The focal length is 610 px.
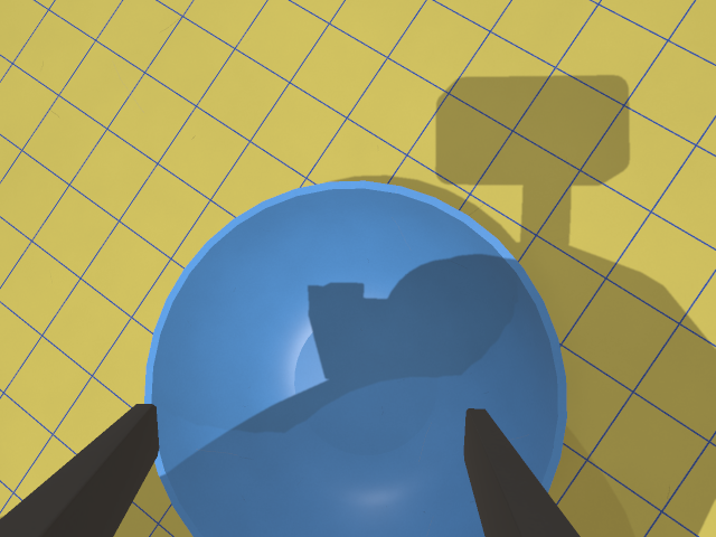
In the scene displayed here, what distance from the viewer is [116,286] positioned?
30.3cm

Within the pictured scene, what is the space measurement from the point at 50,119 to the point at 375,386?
21.7 centimetres

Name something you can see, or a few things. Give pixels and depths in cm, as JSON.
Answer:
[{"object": "bowl", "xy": [348, 368], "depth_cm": 27.5}]

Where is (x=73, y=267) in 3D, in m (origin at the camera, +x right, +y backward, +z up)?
(-0.143, -0.308, 0.000)

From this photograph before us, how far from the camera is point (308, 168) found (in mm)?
292

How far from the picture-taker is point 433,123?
0.284 metres

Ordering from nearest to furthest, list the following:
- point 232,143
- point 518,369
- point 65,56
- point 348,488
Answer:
point 518,369
point 348,488
point 232,143
point 65,56

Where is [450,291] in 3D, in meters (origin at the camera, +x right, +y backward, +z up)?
(0.039, -0.259, -0.010)

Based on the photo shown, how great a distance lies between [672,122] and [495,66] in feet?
0.266

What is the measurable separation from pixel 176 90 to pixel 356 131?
96 mm

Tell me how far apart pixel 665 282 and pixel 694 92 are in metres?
0.084

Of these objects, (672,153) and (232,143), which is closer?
(672,153)

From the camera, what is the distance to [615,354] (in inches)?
10.25

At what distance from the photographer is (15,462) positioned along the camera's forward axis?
0.302 meters

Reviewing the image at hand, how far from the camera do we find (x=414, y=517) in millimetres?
248

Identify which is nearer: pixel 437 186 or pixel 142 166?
pixel 437 186

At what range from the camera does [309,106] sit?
29.6cm

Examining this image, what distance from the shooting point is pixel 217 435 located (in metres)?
0.259
